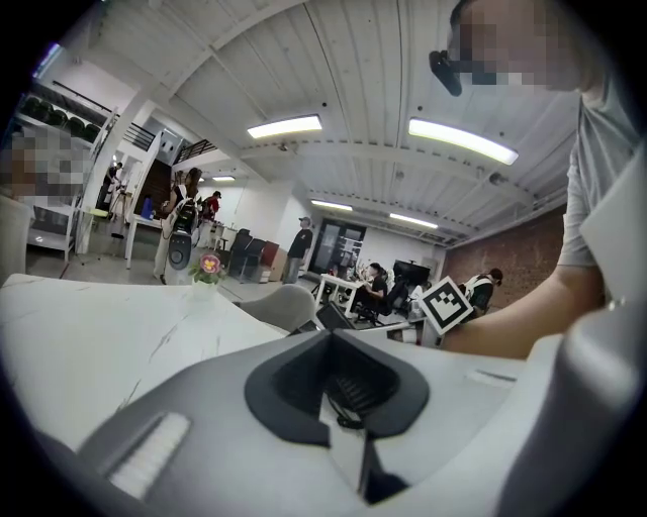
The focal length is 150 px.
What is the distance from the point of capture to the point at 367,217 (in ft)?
14.978

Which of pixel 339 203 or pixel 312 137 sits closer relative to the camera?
pixel 312 137

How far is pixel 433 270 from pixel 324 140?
4.770 metres

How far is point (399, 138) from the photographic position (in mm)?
1711

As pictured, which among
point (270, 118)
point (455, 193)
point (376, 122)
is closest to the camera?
point (376, 122)

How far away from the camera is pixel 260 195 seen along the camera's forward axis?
4085 millimetres

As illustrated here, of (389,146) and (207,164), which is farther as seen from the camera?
(207,164)

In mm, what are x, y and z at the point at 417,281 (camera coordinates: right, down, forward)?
(2939, 821, 4576)

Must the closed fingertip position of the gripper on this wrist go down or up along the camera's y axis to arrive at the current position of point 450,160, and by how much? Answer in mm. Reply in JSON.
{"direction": "up", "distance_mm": 1471}

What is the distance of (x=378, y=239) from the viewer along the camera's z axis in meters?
4.919

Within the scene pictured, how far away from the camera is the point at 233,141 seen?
267.7 cm

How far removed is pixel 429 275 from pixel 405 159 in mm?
3995

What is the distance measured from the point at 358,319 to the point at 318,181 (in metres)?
3.493

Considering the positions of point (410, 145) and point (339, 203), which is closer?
point (410, 145)

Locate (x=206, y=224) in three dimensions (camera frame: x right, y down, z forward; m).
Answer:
(-3.381, -0.890, 3.577)

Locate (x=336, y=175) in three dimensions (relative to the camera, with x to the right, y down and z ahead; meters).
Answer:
(0.197, -1.880, 3.276)

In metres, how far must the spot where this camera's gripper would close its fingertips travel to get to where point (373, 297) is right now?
2.795

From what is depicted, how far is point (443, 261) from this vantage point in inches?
170.00

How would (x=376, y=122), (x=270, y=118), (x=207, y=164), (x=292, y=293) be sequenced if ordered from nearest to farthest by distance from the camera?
1. (x=292, y=293)
2. (x=376, y=122)
3. (x=270, y=118)
4. (x=207, y=164)

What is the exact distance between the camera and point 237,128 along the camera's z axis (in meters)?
2.226

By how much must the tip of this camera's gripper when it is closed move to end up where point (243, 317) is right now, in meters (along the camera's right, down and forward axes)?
(-0.275, 0.141, 0.319)

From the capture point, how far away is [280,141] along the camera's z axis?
98.39 inches

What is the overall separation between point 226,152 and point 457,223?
19.747 feet

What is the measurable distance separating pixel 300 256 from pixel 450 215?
372.2cm

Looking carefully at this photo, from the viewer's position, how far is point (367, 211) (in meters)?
4.527

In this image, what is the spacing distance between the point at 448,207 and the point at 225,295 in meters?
4.757

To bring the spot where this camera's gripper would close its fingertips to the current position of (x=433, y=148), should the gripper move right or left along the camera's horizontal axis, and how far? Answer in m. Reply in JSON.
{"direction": "right", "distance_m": 1.482}
